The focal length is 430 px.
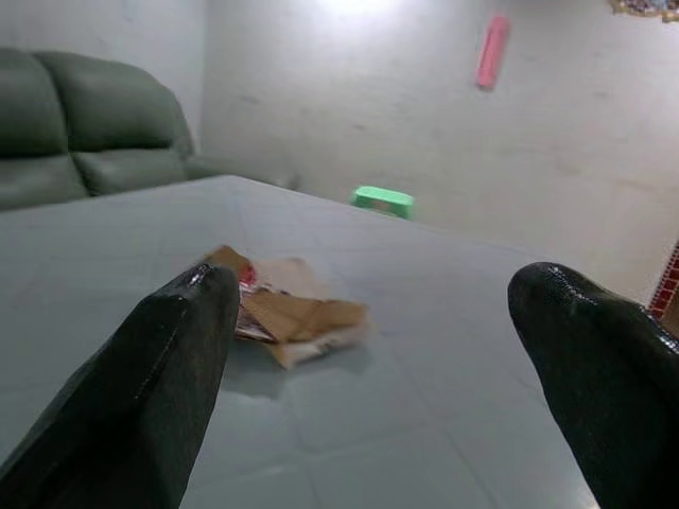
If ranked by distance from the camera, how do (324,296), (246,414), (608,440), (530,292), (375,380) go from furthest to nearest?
1. (324,296)
2. (375,380)
3. (246,414)
4. (530,292)
5. (608,440)

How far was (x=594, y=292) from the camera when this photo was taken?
0.259ft

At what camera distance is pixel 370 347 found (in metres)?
0.386

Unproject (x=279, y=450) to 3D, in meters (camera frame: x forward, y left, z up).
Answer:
(0.256, 0.035, -0.117)

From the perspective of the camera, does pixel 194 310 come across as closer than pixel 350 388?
Yes

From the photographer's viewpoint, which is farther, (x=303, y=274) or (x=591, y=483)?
(x=303, y=274)

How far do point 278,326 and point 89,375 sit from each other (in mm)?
291

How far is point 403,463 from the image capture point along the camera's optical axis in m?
0.262

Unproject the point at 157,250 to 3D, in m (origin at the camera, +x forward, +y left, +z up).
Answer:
(0.512, 0.216, 0.003)

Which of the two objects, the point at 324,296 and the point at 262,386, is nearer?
the point at 262,386

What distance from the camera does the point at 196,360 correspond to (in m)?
0.075

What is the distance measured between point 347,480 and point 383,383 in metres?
0.104

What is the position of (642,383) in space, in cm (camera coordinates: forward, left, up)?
(6.2, -4.4, -1.9)

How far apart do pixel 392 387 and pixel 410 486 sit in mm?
93

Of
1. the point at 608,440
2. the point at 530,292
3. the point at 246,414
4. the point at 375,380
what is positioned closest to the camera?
the point at 608,440

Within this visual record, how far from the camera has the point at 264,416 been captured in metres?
0.282

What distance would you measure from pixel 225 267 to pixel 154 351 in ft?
0.122

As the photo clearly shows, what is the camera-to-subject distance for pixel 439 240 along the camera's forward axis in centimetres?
84.9

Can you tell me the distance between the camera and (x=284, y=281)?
1.505ft

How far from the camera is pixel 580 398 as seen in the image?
76 millimetres

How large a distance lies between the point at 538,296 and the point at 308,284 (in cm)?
39.4

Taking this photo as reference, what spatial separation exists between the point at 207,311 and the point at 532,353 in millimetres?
69

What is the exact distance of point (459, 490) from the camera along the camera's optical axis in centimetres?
24.9
